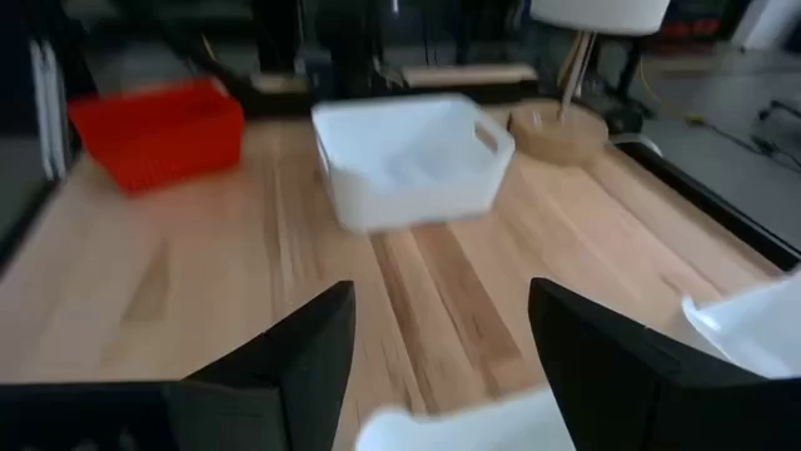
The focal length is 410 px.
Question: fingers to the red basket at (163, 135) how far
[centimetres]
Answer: 42.9

